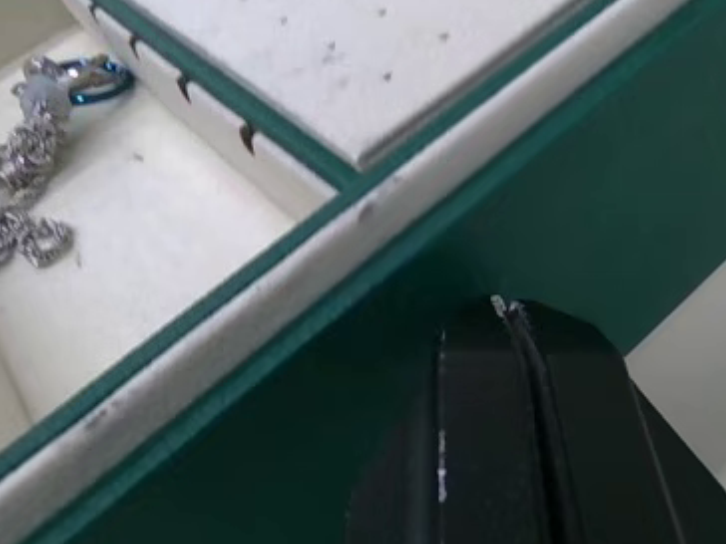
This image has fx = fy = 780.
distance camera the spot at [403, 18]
Around 11.7 centimeters.
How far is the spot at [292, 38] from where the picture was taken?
Around 12.4 centimeters.
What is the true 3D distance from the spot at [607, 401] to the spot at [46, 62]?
Around 16.1 centimeters.
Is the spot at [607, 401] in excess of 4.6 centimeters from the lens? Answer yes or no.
Yes.
